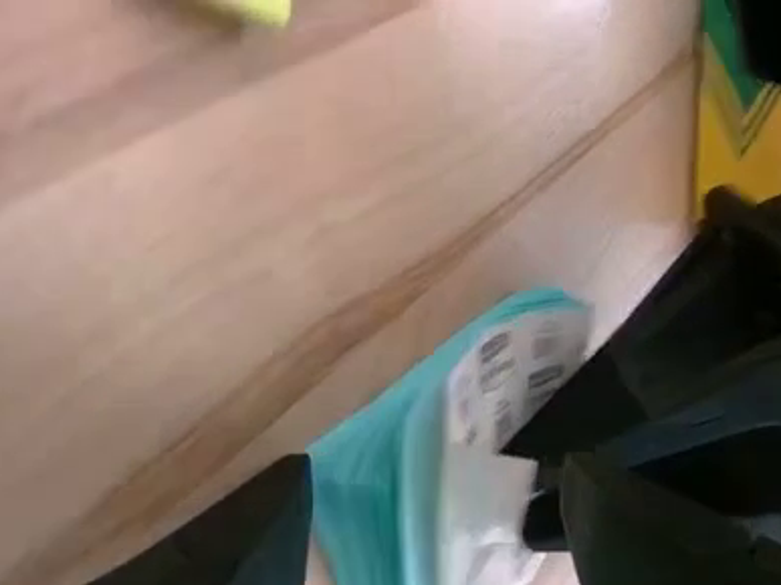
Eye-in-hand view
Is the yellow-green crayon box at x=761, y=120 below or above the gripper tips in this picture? above
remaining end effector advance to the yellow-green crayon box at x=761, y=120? 10.9 centimeters
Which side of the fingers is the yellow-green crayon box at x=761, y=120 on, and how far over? 10.3 centimeters right
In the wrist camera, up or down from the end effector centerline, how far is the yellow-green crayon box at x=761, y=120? 5.7 centimeters up
